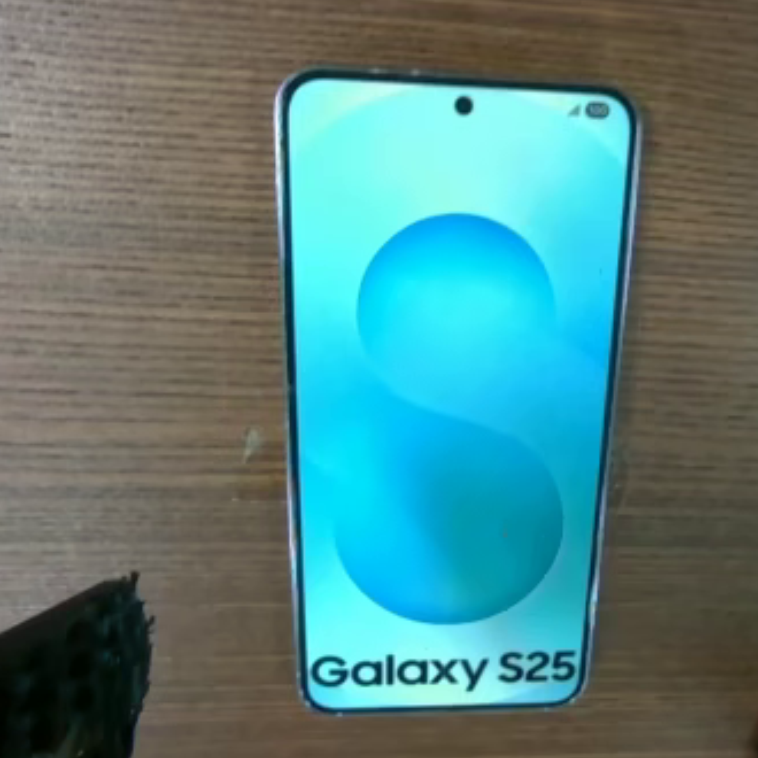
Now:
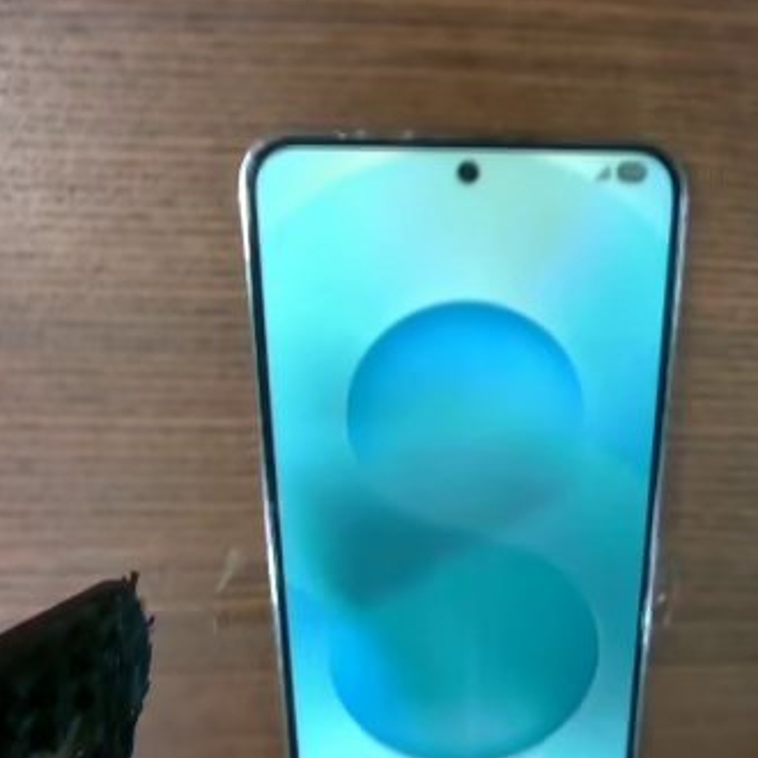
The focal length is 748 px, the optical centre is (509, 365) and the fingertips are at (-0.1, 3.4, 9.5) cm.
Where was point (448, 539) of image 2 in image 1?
[440, 422]
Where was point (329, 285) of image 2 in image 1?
[346, 198]
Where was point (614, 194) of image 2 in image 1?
[582, 127]
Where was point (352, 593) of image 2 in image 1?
[358, 469]
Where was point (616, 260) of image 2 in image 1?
[583, 184]
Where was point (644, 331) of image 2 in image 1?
[605, 246]
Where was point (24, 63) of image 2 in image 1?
[94, 1]
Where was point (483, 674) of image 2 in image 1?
[464, 546]
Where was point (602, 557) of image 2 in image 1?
[569, 442]
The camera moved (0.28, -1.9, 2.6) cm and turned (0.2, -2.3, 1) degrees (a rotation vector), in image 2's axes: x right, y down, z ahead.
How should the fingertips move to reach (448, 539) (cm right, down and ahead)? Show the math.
Same point in image 1: (440, 422)
Lens distortion: small
Corrected for the turn = (440, 422) rotated by (-0.2, 2.3, -1) degrees = (471, 425)
Disparity in y = 425 - 539 = -114 px
Pixels from centre = 425 - 365 = 60 px
Depth = (focal length * move down - pixels from centre * move ahead) / disparity = (748 * (-1.9) - 60 * 2.6) / (-114) = (-1421.2 - 156) / (-114) = -1577.2 / (-114) = 13.8 cm
Right of the camera = (x - centre x) * depth / focal length = (448 - 509) * 13.8 / 748 = -1.1 cm
Down from the camera = (y - centre y) * depth / focal length = (539 - 365) * 13.8 / 748 = 3.2 cm
From the fingertips = (right, down, depth) - fingertips = (-1.1, 3.2, 13.8) - (-0.1, 3.4, 9.5) = (-1.0, -0.2, 4.3) cm
Between the fingers? no
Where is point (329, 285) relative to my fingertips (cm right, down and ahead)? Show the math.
Same point in image 1: (346, 198)
Lens distortion: small
Corrected for the turn = (346, 198) rotated by (-0.2, 2.3, -1) degrees = (374, 205)
Disparity in y = 205 - 285 = -80 px
Pixels from centre = 205 - 365 = -160 px
Depth = (focal length * move down - pixels from centre * move ahead) / disparity = (748 * (-1.9) - (-160) * 2.6) / (-80) = (-1421.2 - (-416)) / (-80) = -1005.2 / (-80) = 12.6 cm
Right of the camera = (x - centre x) * depth / focal length = (329 - 509) * 12.6 / 748 = -3.0 cm
Down from the camera = (y - centre y) * depth / focal length = (285 - 365) * 12.6 / 748 = -1.3 cm
From the fingertips = (right, down, depth) - fingertips = (-3.0, -1.3, 12.6) - (-0.1, 3.4, 9.5) = (-2.9, -4.7, 3.1) cm
Between the fingers? no
